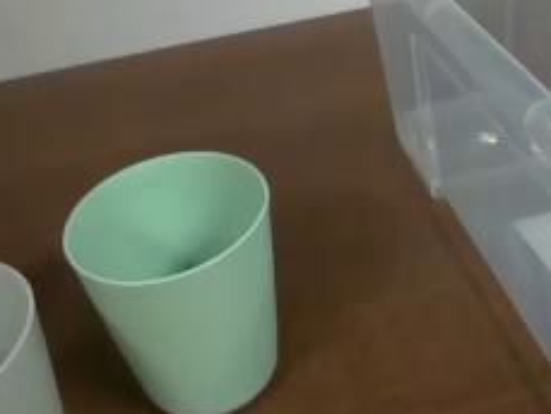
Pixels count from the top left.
### which one closer to camera, point (87, 160) or point (140, 407)?
point (140, 407)

### camera to point (92, 102) distance pls
[inches] Digits only.
22.3

### Next, the distance between point (549, 111) and point (193, 126). [inches] Digits only.
12.8

### depth from camera for point (330, 25)
[inches] Digits only.
23.9

### Range to point (465, 49)? [inches] Digits only.
10.1

### What's the distance from my viewpoint to point (549, 111)? [inches] Digits only.
8.5

### What's the camera's distance to point (193, 126)? [inches] Digits only.
20.2

